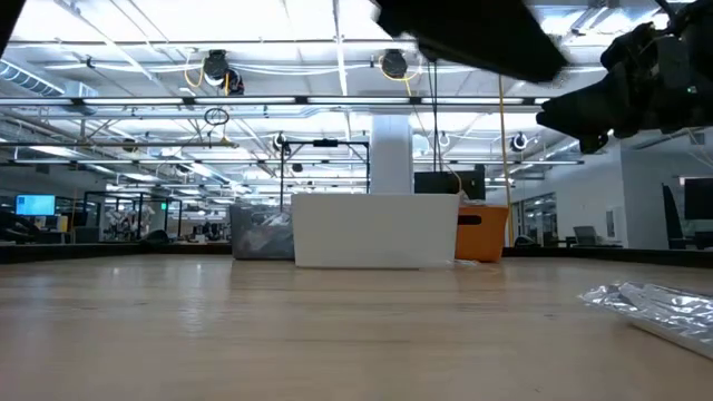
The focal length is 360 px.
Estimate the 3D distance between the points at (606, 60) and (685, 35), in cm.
7.4
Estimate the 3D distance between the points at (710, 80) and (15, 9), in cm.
69.4
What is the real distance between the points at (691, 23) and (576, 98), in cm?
15.1
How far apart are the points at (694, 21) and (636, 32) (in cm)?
6.2
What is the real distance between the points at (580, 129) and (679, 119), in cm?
8.7
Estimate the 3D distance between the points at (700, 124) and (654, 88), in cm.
7.9
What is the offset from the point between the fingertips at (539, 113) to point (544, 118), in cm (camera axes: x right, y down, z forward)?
1.1, 0.4, 1.1
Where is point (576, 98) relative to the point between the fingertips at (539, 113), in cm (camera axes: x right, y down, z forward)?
2.4, -0.8, -3.1
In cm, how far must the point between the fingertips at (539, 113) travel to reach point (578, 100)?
4.1
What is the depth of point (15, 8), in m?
0.35
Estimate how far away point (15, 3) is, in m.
0.35
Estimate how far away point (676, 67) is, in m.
0.31
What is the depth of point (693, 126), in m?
0.39
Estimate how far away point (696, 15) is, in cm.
38.9
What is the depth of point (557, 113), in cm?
39.9
